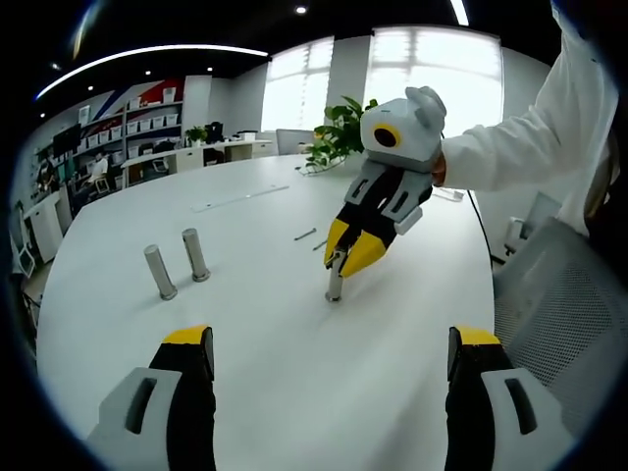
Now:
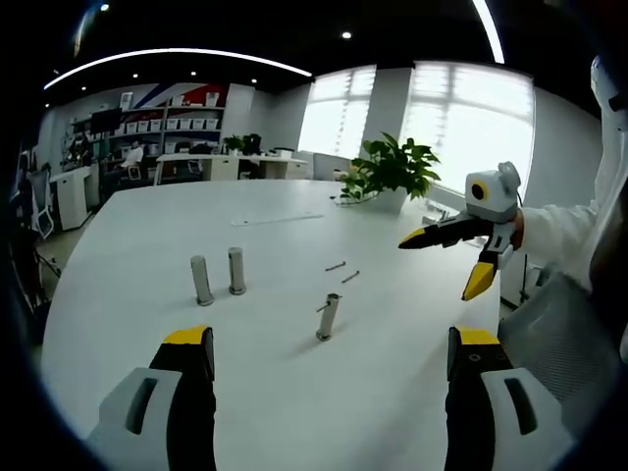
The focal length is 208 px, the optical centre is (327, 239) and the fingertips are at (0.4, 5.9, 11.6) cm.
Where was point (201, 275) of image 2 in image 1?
[158, 267]
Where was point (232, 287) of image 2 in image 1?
[194, 274]
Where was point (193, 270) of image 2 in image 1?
[149, 262]
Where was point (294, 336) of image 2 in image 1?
[268, 313]
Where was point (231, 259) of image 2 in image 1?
[186, 243]
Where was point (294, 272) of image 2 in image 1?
[261, 246]
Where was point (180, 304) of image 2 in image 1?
[146, 303]
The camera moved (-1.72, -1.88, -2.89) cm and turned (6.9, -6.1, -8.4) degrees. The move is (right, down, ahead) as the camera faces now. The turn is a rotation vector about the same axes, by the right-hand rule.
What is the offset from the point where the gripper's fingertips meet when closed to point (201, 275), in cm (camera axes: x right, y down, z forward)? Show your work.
In image 1: (158, 267)
Lens distortion: too large to triangulate
Depth ≈ 21.5 cm
Right of the camera ≈ -15.2 cm
Down from the camera ≈ 4.4 cm
Offset = (right, down, depth) − fingertips = (-15.2, 4.4, 21.5) − (0.4, 5.9, 11.6) = (-15.6, -1.5, 9.9) cm
Between the fingers? no
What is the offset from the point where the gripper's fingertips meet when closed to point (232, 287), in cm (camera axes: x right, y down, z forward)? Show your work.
In image 1: (194, 274)
Lens distortion: too large to triangulate
Depth ≈ 26.6 cm
Right of the camera ≈ -13.4 cm
Down from the camera ≈ 6.9 cm
Offset = (right, down, depth) − fingertips = (-13.4, 6.9, 26.6) − (0.4, 5.9, 11.6) = (-13.8, 1.0, 15.0) cm
Between the fingers? no
